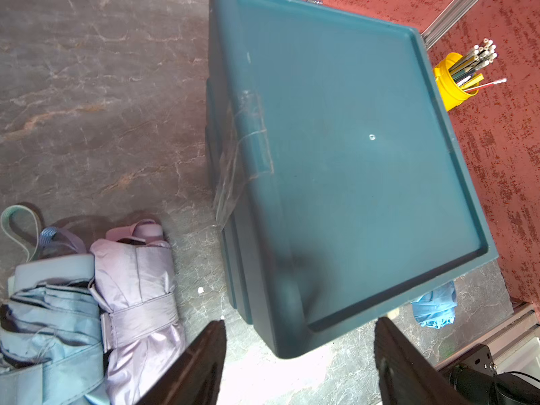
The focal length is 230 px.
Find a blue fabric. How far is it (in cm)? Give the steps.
Pixel: (433, 308)
Edge pixels: (415, 320), (456, 300)
Span in pixels = √((456 - 415)² + (320 - 300)²) = 46 px
Physical span ≈ 6.4 cm
Distance = focal length · physical span / span in pixels = 230 · 6.4 / 46 = 32.0 cm
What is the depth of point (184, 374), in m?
0.066
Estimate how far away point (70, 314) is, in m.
0.190
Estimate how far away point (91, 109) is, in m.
0.294
